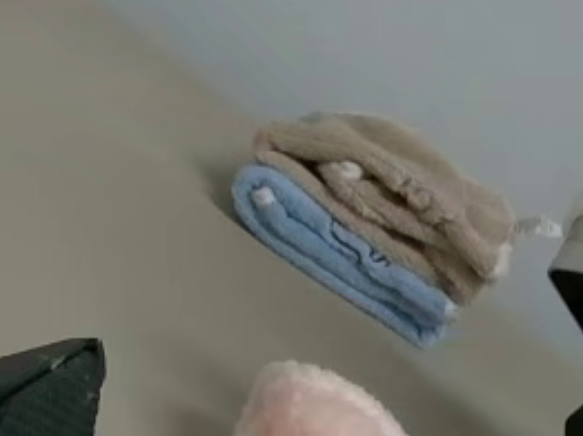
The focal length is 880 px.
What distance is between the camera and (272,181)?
493 mm

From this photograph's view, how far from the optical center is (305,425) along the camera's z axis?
0.684 ft

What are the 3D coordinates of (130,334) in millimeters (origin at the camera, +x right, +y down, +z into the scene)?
(-57, 42, 308)

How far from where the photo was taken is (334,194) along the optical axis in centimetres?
50.0

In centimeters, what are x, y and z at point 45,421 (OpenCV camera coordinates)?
(-2.4, 2.0, 8.3)

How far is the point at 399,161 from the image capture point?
509 millimetres

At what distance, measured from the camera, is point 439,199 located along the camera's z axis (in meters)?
0.491

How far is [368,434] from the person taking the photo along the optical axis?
20.9cm

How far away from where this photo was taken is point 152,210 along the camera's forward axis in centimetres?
43.3

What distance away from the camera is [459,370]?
20.58 inches

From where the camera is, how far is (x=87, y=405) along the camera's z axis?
0.097 meters

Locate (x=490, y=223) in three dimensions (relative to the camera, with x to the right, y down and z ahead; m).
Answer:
(0.114, 0.004, 0.503)
